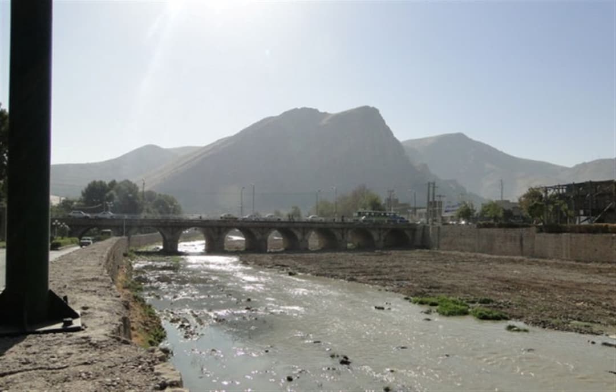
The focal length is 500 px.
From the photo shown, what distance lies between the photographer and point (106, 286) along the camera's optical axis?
16.3 meters

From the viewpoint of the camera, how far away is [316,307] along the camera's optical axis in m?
28.2

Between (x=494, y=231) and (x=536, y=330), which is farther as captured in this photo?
(x=494, y=231)

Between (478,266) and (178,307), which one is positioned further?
(478,266)

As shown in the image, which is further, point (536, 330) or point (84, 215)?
point (84, 215)

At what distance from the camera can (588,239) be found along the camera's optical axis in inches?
1961

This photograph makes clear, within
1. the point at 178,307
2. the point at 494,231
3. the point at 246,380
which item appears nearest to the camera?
the point at 246,380

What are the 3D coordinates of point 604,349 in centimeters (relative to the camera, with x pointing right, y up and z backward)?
(1126, -582, -1889)

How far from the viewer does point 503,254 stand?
206ft

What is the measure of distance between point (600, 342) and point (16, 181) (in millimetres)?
21384

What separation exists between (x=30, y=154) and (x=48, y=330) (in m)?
2.88

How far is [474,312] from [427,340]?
7.32m

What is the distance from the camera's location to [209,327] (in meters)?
22.0

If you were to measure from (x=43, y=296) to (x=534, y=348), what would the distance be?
1741 centimetres

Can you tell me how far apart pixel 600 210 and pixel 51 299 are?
239ft

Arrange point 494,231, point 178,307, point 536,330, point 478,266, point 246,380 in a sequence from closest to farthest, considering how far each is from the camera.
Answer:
point 246,380
point 536,330
point 178,307
point 478,266
point 494,231

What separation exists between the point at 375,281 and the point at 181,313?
2078 cm

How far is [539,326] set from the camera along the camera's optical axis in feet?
75.9

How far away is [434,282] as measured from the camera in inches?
1583

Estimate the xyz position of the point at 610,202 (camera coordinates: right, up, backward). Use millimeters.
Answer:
(39620, -898, -65312)

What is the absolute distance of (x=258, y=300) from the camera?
101 ft

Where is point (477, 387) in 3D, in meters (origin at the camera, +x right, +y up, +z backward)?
(4.86, -5.50, -14.32)

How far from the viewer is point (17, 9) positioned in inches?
299
